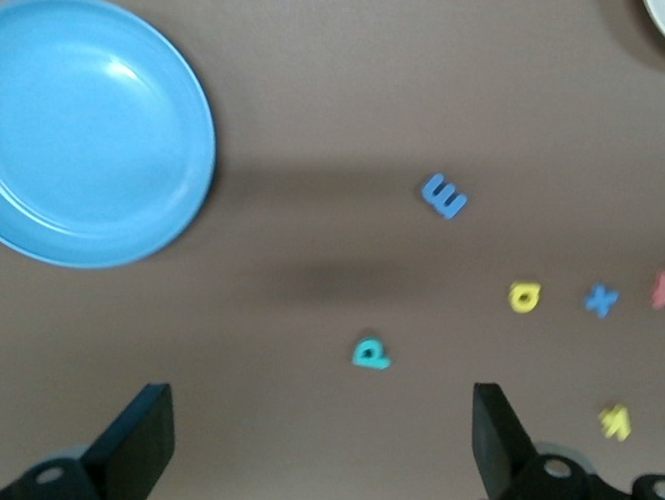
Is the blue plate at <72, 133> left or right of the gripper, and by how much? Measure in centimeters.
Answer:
left 20.4 centimeters
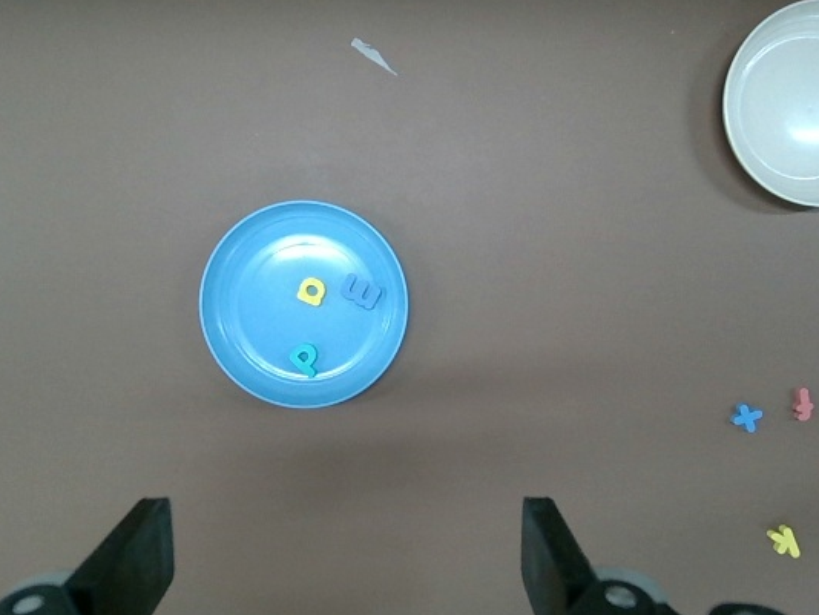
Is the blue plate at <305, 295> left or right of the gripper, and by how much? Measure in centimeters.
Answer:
left 6.9 centimeters
